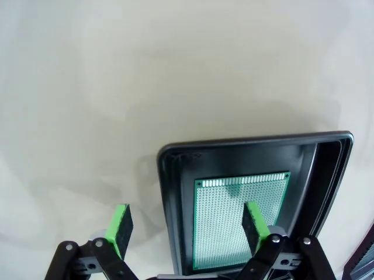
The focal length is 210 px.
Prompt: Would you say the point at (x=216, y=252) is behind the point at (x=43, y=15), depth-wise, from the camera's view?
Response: yes

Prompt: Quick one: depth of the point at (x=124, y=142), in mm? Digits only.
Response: 136

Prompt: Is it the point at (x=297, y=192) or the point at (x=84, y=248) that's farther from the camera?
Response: point at (x=297, y=192)

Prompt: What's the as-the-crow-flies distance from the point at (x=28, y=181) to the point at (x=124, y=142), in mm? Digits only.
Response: 99

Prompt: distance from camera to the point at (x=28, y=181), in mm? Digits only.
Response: 141

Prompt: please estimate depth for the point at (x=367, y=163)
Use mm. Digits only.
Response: 172

